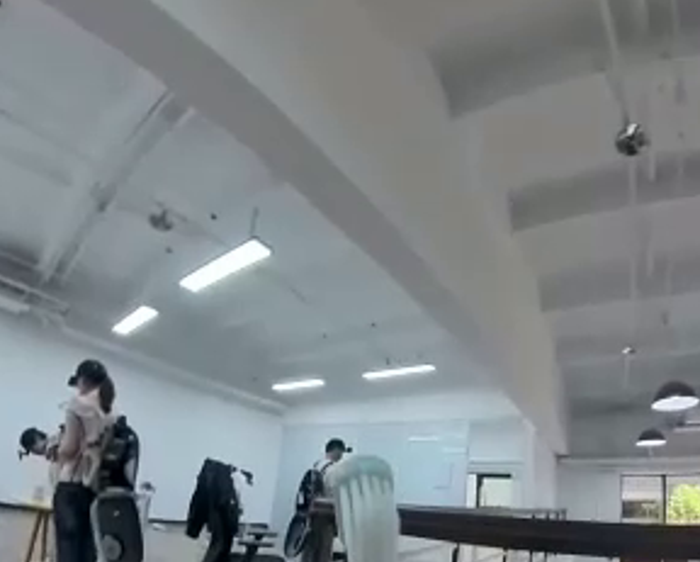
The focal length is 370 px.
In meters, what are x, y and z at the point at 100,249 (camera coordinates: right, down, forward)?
(-3.439, -0.620, 4.794)

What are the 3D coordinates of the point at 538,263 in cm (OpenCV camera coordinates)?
(232.9, -30.9, 441.9)

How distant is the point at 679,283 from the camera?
3.80 m

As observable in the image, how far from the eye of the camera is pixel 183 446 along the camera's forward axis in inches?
247.90

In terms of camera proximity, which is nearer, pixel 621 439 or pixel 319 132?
pixel 319 132

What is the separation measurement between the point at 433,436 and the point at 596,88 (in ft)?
18.36

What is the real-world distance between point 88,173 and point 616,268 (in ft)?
19.91

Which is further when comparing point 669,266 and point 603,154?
point 669,266

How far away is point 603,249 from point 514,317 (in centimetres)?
165.3

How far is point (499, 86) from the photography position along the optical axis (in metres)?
2.64

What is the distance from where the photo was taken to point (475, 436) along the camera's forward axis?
5.89m

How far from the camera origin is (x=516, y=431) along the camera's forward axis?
5.58 meters

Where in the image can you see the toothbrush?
(363, 507)

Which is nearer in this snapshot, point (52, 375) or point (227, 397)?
point (52, 375)

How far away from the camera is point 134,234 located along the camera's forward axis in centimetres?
455.7

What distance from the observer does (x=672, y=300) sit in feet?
13.20

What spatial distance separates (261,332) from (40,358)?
3923 mm

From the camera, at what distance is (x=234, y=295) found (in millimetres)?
5794
